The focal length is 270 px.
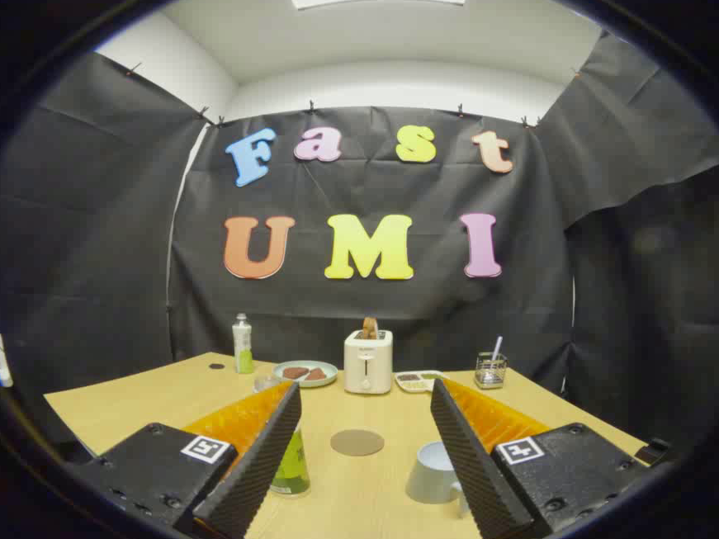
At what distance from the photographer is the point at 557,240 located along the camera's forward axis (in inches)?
35.18

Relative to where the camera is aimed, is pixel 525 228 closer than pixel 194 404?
No

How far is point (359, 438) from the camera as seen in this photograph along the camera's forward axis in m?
0.373

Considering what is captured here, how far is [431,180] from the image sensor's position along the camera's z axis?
1010 mm

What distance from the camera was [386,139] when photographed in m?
1.035

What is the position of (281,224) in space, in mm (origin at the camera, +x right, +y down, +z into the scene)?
(-323, -211, 1049)

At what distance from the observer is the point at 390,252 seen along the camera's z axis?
39.59 inches

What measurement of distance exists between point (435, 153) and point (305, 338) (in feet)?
3.331

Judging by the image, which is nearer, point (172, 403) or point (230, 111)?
point (172, 403)

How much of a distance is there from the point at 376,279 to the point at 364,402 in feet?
1.772

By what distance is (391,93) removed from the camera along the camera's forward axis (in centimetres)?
108.9

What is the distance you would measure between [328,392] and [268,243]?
69.9 cm

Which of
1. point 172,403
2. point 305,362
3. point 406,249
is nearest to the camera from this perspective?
point 172,403

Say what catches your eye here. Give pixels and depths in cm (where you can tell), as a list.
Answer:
- small divided tray (418,380): 67.5 cm
- round brown coaster (357,443): 35.5 cm
- utensil (489,368): 61.9 cm
- handle (462,500)
- light wooden table (149,398)

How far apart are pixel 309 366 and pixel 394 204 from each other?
0.749 m

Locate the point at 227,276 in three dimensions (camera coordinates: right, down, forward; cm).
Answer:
(-54.3, 2.6, 99.7)

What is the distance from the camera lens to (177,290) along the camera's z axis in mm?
944

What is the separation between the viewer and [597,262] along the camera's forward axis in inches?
28.00
